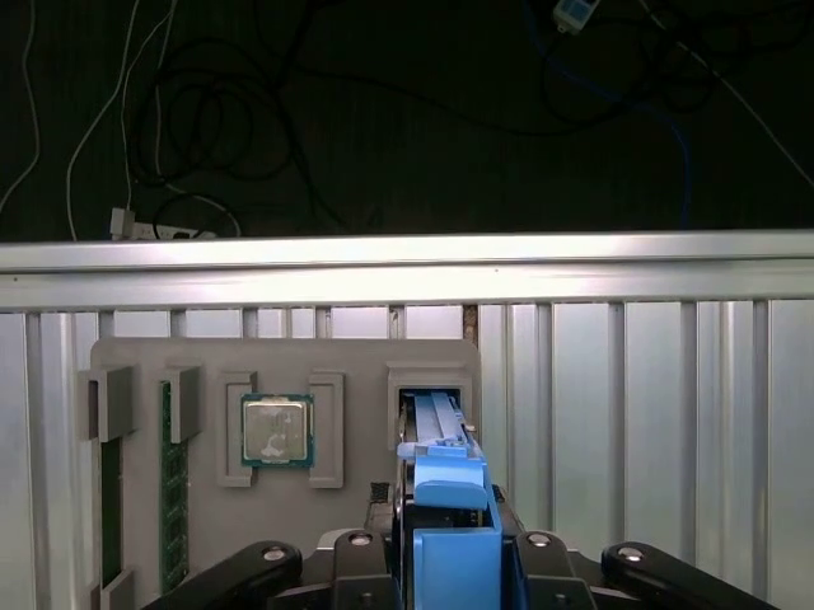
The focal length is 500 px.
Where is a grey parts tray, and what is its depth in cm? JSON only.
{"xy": [358, 362], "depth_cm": 26.7}
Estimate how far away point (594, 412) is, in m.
0.276
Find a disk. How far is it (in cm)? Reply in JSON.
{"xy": [445, 488], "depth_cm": 12.4}
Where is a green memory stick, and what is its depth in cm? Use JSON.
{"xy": [167, 483], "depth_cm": 24.5}
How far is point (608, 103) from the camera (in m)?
1.094
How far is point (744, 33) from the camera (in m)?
1.082
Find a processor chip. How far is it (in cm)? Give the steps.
Location: (276, 431)
Edge pixels: (241, 430), (313, 430)
Size in pixels = 313 − 241 = 72 px
Actual size ≈ 3.7 cm
Depth = focal length × actual size / size in pixels = 500 × 3.7 / 72 = 25.7 cm
